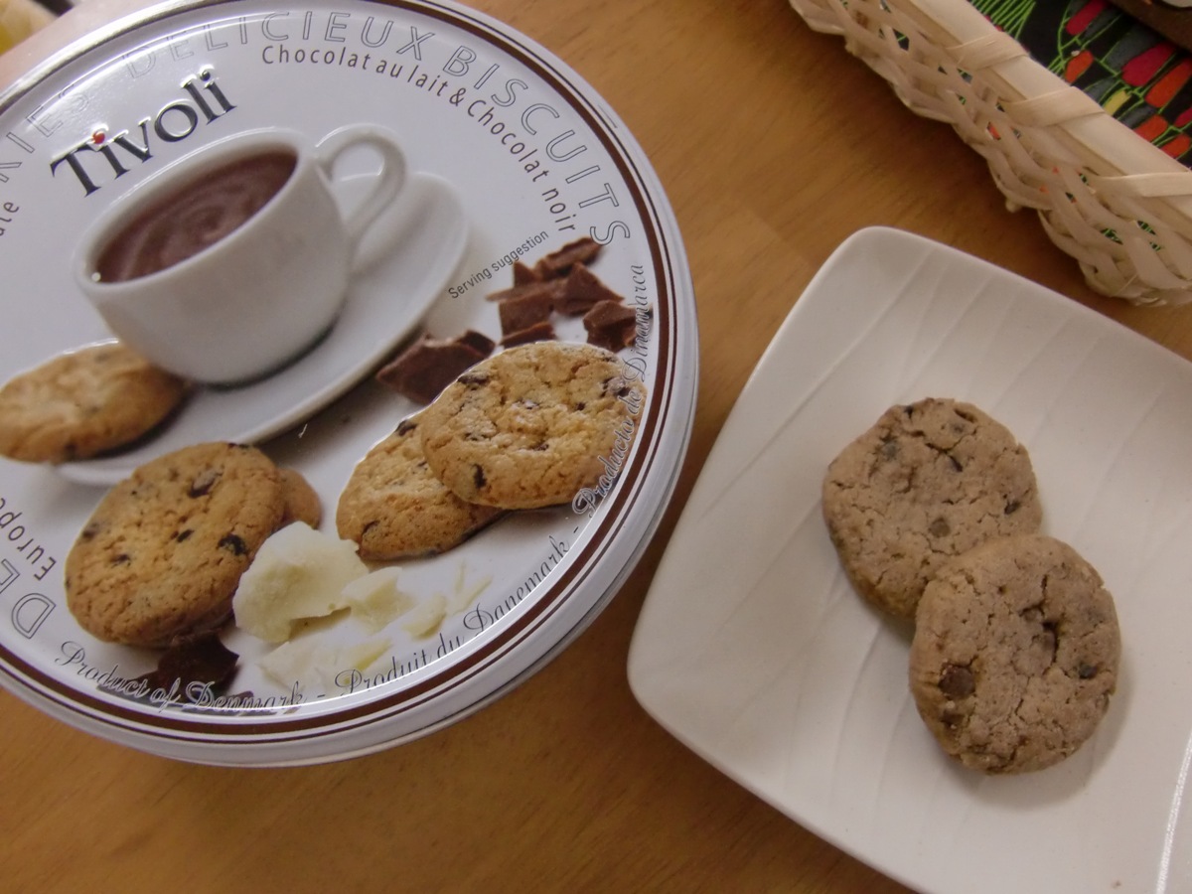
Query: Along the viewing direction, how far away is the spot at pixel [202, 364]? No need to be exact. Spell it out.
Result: Twenty-four centimetres
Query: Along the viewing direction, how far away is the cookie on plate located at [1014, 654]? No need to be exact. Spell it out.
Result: Twenty-five centimetres
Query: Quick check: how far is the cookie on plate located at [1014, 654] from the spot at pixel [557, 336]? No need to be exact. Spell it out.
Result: Twelve centimetres
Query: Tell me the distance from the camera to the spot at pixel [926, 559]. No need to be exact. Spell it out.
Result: Twenty-six centimetres
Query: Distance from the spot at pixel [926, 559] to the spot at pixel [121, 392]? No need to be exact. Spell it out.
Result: Eighteen centimetres
